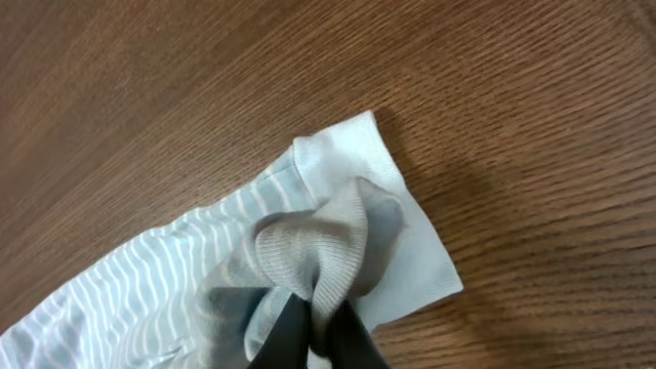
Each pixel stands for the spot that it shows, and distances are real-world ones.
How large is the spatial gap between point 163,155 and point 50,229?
12.5 centimetres

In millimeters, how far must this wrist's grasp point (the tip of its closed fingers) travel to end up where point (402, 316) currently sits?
40

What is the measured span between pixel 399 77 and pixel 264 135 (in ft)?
0.21

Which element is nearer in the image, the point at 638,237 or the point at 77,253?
the point at 638,237

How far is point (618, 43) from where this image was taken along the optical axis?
0.313ft

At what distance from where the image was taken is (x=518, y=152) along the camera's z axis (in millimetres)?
106

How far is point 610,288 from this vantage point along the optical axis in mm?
95

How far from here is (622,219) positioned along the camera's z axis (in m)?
0.09

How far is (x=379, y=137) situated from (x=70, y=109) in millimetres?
221

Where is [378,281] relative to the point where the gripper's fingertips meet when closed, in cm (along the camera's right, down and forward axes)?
(2.0, 0.1, 2.8)

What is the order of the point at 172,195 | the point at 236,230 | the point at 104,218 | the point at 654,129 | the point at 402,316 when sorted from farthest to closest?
the point at 104,218 → the point at 172,195 → the point at 236,230 → the point at 402,316 → the point at 654,129

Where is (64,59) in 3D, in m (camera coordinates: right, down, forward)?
(-0.182, -0.086, 0.229)

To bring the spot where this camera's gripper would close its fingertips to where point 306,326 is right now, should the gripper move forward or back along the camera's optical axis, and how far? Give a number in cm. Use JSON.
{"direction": "back", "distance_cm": 2.2}

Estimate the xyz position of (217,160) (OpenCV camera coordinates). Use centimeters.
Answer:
(-5.2, -1.1, 16.3)

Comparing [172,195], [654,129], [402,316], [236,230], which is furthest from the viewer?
[172,195]

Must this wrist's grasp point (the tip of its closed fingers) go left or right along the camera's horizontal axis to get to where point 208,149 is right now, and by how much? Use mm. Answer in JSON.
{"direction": "left", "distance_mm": 58}

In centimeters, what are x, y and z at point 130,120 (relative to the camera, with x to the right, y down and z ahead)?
(-11.4, -3.7, 19.4)

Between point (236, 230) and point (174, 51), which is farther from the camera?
point (174, 51)

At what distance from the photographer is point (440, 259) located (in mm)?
115

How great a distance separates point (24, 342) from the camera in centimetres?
23.2

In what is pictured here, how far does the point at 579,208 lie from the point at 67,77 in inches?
11.62

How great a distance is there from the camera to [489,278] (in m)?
0.11

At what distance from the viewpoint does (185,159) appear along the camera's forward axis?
173mm

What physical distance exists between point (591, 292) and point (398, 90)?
3.47 inches

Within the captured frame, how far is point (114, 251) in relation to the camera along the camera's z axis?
0.639ft

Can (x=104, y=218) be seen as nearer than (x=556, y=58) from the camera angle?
No

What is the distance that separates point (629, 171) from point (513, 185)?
0.096ft
